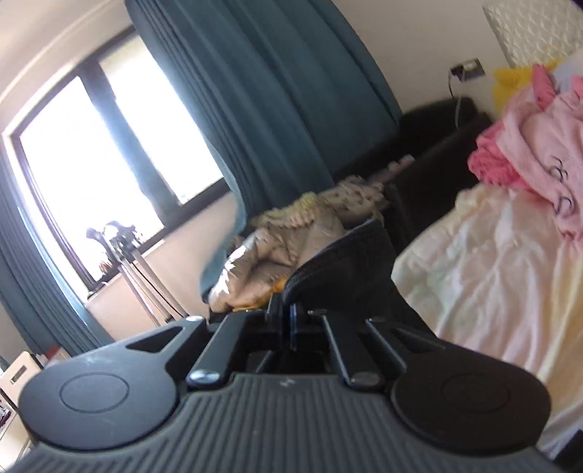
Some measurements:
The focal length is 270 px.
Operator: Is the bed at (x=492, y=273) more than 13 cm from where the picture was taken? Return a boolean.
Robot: True
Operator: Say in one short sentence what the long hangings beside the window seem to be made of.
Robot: They seem to be made of fabric.
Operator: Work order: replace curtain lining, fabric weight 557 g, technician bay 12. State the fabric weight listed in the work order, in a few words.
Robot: 557 g
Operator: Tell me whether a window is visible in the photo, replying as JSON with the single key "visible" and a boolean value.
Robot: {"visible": true}
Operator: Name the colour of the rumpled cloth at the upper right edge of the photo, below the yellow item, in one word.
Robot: Pink
